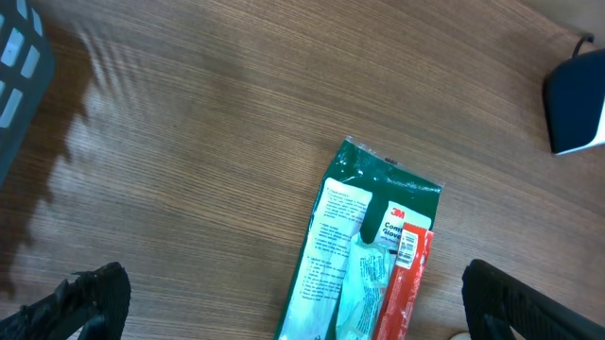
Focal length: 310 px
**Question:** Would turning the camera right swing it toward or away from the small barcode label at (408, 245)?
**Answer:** toward

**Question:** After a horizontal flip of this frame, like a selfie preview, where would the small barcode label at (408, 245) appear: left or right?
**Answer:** left

